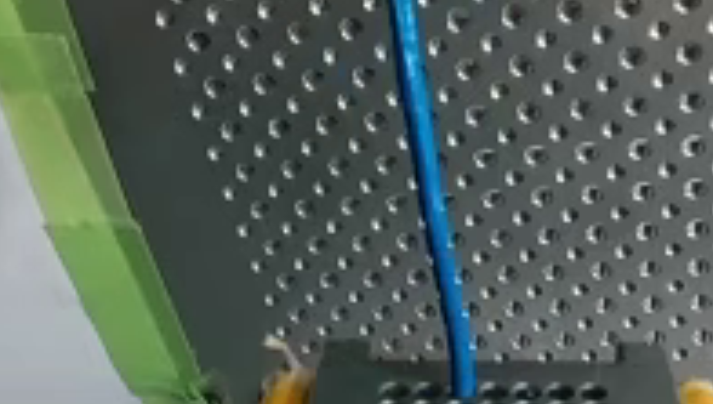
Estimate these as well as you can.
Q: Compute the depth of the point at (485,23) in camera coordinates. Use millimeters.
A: Approximately 390 millimeters.
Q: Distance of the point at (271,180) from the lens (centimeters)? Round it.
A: It's roughly 46 centimeters from the lens.
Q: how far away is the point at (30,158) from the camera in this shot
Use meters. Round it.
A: Close to 0.48 meters.
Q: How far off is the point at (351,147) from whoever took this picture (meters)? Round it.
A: It's 0.44 meters away.
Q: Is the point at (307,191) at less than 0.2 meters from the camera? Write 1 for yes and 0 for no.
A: 0
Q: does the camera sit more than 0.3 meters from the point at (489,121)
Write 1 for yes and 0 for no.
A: 1
